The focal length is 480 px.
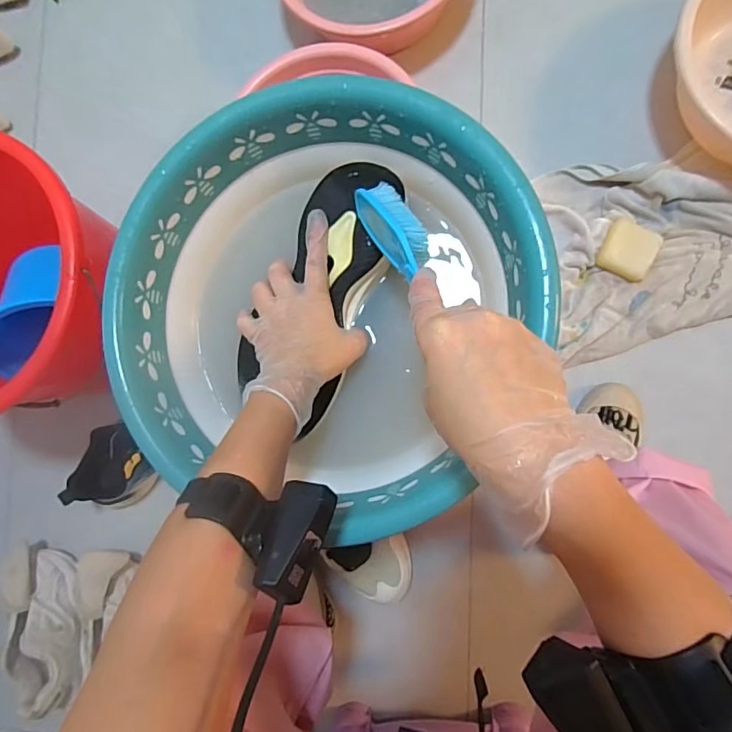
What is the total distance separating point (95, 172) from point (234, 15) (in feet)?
1.196

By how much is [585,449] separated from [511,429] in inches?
1.32

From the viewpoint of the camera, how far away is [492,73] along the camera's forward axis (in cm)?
76.6

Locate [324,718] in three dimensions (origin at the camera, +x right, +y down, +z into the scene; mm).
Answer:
(-64, 542, 737)

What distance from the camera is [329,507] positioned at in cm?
31.4

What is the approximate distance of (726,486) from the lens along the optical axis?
69.3cm

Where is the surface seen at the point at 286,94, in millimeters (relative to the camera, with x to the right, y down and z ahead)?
(-66, -225, 402)

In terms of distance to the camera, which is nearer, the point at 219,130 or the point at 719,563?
the point at 719,563

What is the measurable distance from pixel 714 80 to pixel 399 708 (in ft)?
3.363

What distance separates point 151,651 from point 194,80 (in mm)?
893

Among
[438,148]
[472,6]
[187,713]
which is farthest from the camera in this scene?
[472,6]

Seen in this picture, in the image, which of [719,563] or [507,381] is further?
[719,563]

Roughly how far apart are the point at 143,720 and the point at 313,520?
0.128m

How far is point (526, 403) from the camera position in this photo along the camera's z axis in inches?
9.37

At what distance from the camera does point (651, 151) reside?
0.720m

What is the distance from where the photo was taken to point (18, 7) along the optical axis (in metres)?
0.874

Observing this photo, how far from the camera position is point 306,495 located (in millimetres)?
310

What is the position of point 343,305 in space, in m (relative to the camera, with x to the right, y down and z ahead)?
(-0.022, -0.057, 0.463)

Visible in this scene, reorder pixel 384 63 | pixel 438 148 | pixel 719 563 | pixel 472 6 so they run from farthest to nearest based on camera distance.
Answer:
pixel 472 6, pixel 384 63, pixel 438 148, pixel 719 563

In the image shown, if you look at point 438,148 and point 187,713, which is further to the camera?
point 438,148

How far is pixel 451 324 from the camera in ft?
0.850

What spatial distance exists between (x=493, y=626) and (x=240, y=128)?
2.330ft

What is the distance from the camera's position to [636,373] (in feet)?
2.314
